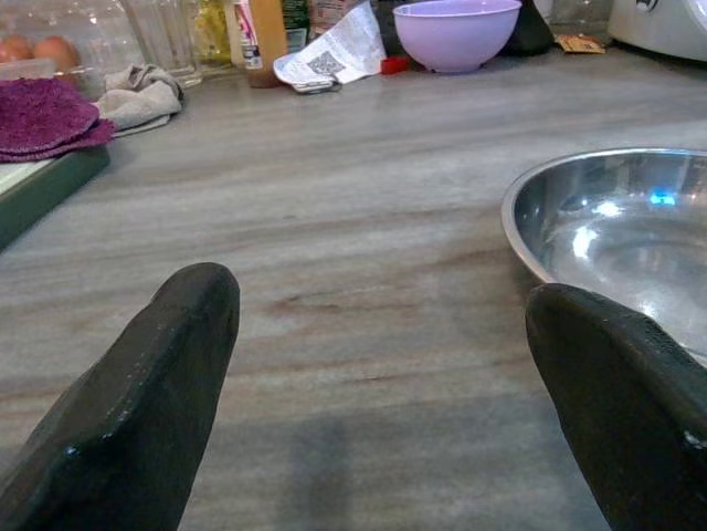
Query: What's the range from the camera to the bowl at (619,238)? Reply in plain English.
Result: The bowl at (619,238) is at a depth of 19.2 cm.
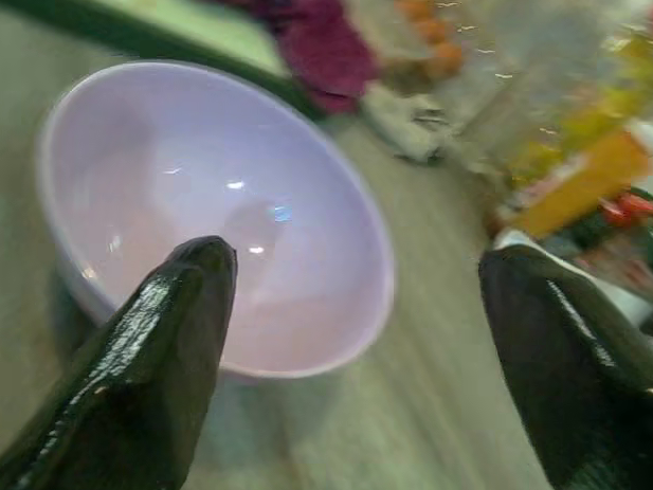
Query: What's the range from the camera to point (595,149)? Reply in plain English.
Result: Point (595,149) is at a depth of 37.9 cm.
